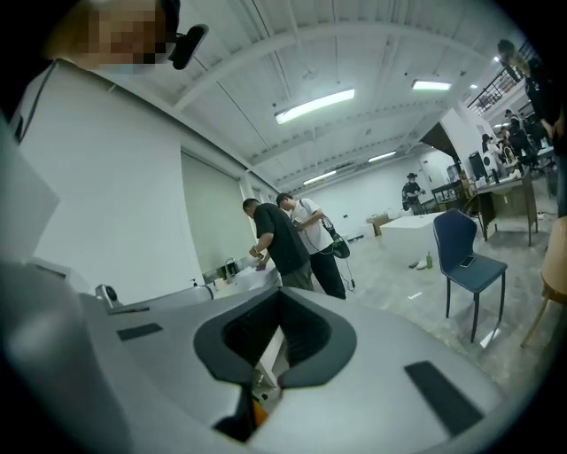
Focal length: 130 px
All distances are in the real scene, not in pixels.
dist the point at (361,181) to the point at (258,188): 388 cm
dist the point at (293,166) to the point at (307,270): 341 cm
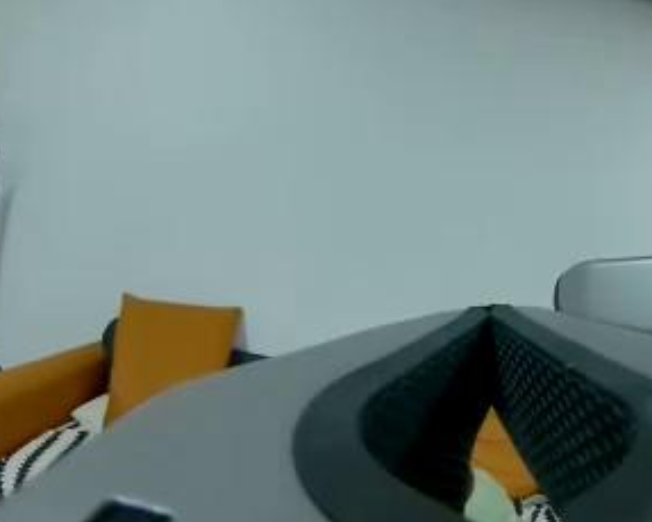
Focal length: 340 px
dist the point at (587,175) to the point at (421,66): 89 cm
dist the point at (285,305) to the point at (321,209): 35 cm
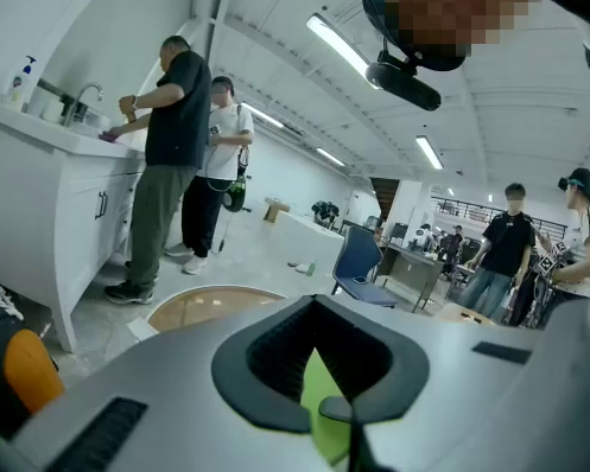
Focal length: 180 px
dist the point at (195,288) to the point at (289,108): 451 cm
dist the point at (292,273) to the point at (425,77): 305 cm
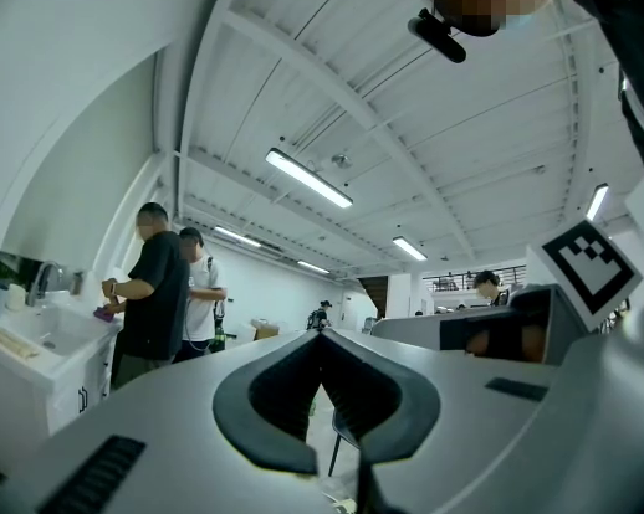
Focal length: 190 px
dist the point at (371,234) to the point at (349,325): 284 cm
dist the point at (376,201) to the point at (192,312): 267 cm
